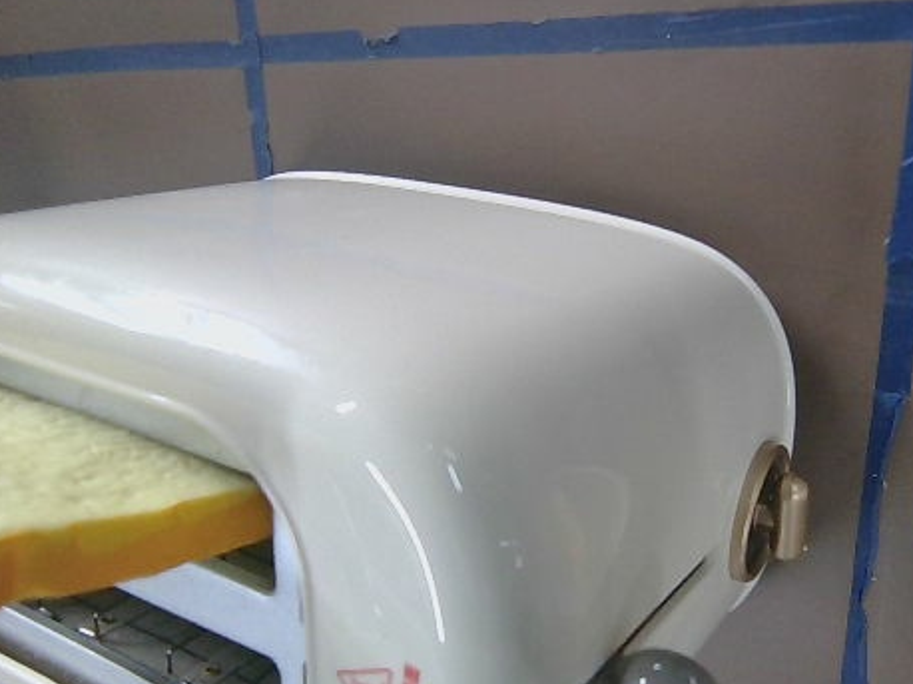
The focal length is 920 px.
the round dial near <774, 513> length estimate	36 mm
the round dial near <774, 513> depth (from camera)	250 mm
